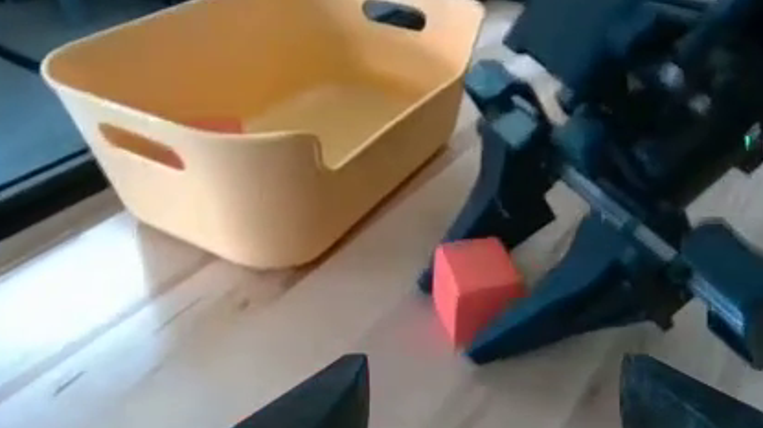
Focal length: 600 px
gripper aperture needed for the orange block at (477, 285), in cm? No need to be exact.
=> My estimate is 4 centimeters.
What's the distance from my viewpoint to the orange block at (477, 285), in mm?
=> Close to 235 millimeters.
